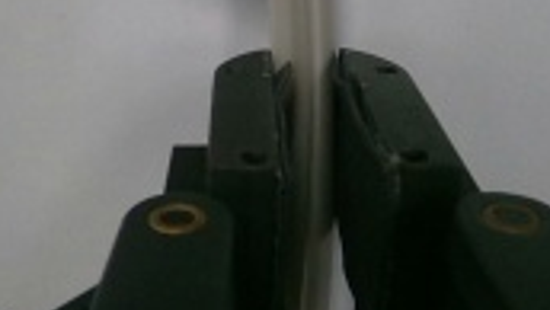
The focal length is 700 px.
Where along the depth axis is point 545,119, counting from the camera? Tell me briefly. The picture puts point 545,119 at a depth of 11 cm.
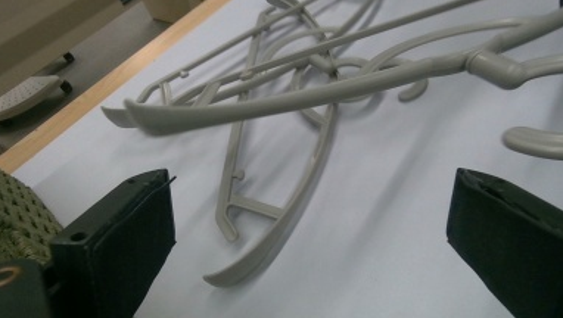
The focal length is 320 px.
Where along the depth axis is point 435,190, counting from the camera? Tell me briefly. The picture puts point 435,190 at a depth of 24 cm.
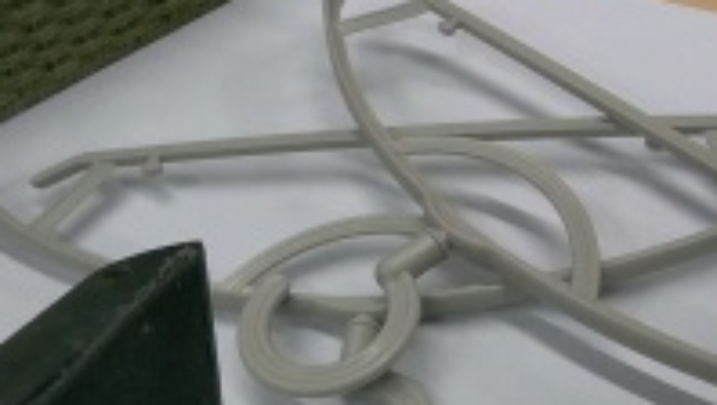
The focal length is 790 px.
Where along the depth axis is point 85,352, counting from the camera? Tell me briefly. The picture puts point 85,352 at a depth of 7 cm.
